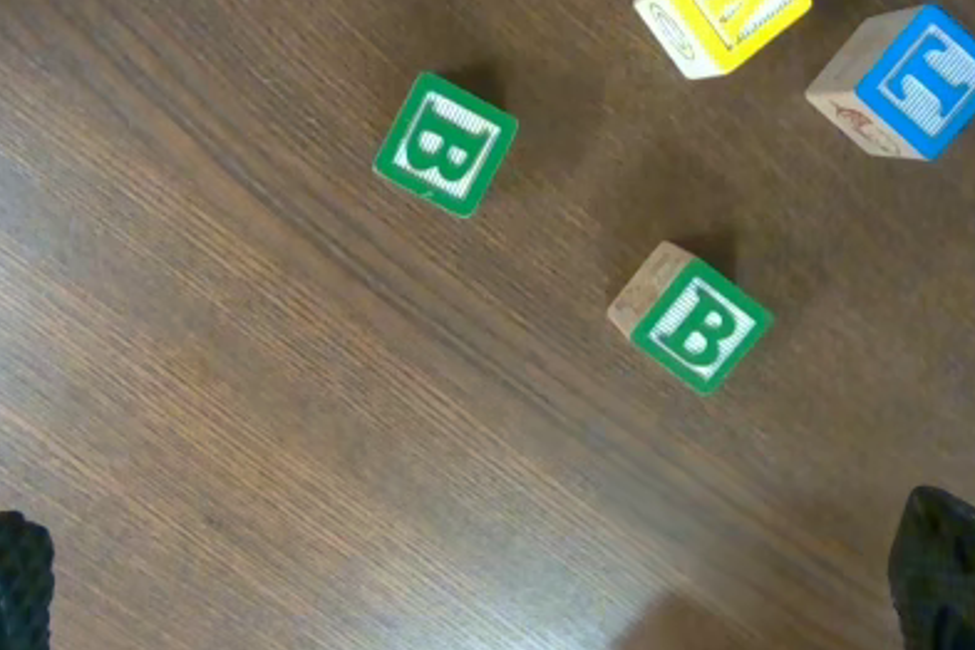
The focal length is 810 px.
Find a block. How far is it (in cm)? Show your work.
Location: (901, 90)
Edges: (852, 35), (959, 131)
Size in the image = sqrt((959 - 852)^2 + (131 - 35)^2) = 144 px
True size ≈ 4.0 cm
Distance = focal length * true size / size in the image = 810 * 4.0 / 144 = 22.5 cm
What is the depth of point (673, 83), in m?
0.244
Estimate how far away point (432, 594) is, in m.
0.274
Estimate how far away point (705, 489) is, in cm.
26.7
